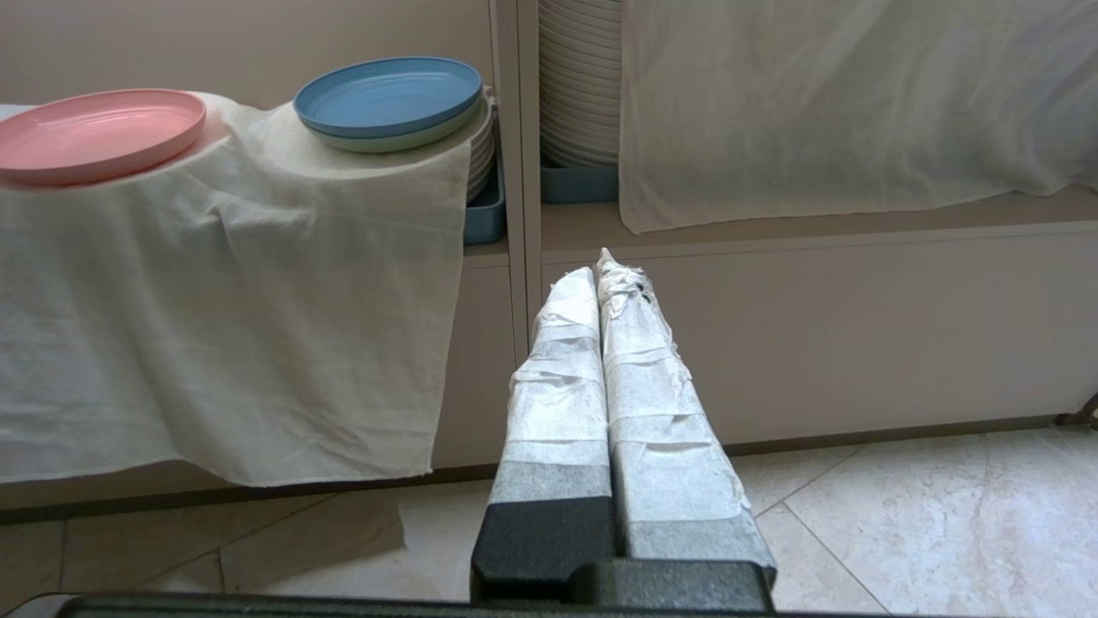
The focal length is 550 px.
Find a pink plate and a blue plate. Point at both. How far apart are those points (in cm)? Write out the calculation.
Pink plate: at (97, 132), depth ≈ 56.2 cm
Blue plate: at (389, 95), depth ≈ 60.6 cm
Difference across the image ≈ 29.6 cm
Depth difference = 60.6 - 56.2 = 4.4 cm
Total distance = √(difference across the image² + depth difference²) = √(29.6² + 4.4²) = 29.9 cm
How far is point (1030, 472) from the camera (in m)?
0.811
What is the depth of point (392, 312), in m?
0.549
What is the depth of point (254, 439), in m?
0.582
